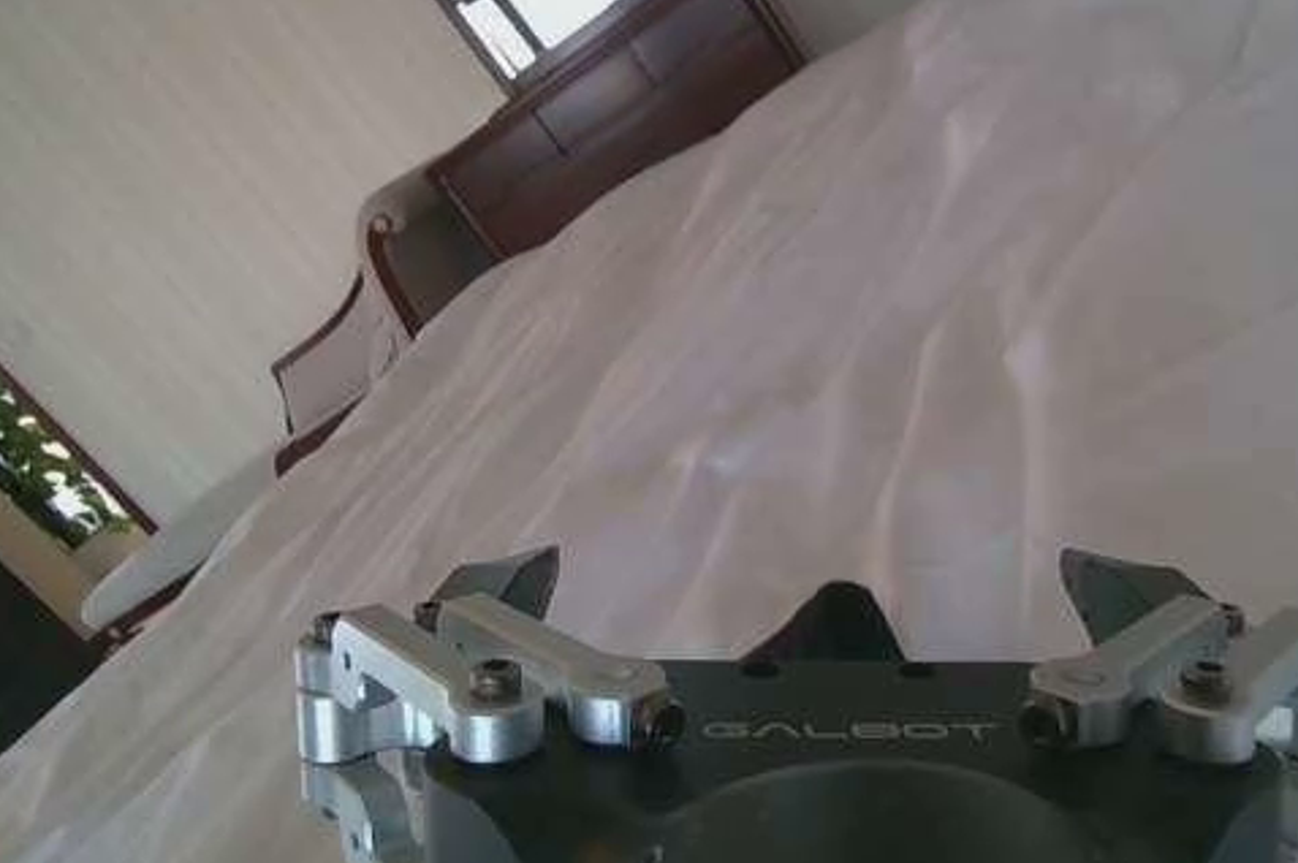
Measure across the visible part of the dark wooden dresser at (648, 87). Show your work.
Actual size ~ 115.0 cm
Opposite edges: (463, 214), (773, 3)
Size in pixels = sqrt((773 - 463)**2 + (214 - 3)**2) = 375 px
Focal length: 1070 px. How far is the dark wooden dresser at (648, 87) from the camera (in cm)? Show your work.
Depth = focal length * actual size / size in pixels = 1070 * 115.0 / 375 = 328.1 cm
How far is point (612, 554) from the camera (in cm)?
49.1
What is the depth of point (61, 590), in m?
4.710
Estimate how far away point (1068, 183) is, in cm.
53.0
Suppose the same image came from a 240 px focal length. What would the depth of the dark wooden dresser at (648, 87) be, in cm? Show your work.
Depth = focal length * actual size / size in pixels = 240 * 115.0 / 375 = 73.6 cm
